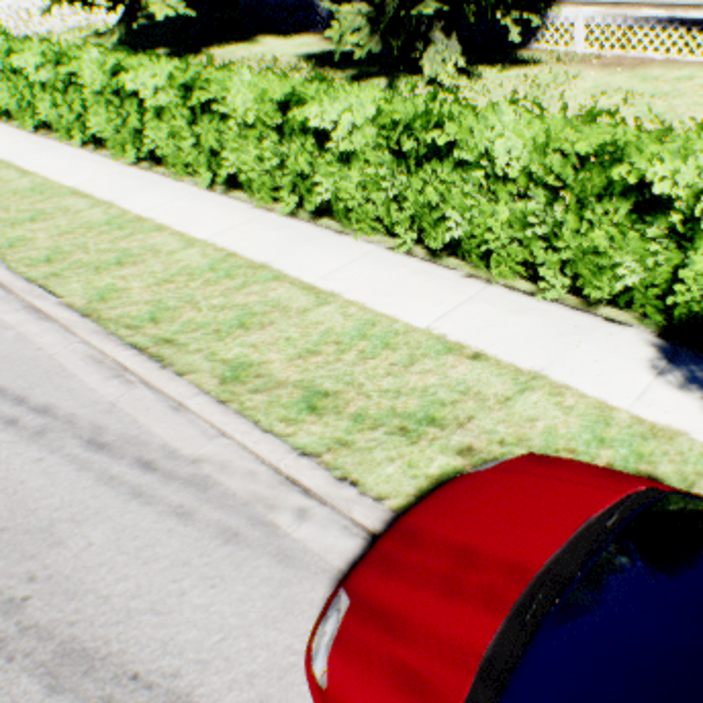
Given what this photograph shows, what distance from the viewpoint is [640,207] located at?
555 cm

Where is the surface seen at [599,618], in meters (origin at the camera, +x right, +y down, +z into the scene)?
(1.01, 1.08, 2.52)

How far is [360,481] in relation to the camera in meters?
4.97

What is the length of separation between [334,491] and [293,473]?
0.44 metres

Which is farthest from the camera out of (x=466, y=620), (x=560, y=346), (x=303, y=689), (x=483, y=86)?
(x=483, y=86)

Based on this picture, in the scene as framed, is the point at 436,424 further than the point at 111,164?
No

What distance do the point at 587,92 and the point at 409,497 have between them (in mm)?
11923

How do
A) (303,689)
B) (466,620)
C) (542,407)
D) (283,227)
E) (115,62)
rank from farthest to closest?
(115,62), (283,227), (542,407), (303,689), (466,620)

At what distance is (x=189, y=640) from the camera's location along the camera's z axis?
4.26 meters

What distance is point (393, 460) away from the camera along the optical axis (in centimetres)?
509

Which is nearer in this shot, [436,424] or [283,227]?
[436,424]

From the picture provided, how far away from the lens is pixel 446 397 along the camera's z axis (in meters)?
5.62

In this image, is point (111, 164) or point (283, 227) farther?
point (111, 164)

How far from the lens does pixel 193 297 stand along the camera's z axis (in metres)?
7.89

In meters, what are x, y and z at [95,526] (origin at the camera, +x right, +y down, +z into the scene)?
(-1.86, 1.31, 5.25)

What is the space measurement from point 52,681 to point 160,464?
182 centimetres

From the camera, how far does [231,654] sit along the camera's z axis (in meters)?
4.12

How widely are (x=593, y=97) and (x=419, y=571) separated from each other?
1266 cm

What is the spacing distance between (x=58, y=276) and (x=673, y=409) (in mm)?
7455

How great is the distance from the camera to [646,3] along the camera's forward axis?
1491cm

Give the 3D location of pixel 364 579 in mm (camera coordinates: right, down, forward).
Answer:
(86, 1140, 3293)

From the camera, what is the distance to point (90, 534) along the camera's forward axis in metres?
5.19

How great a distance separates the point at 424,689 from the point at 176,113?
10.2 meters
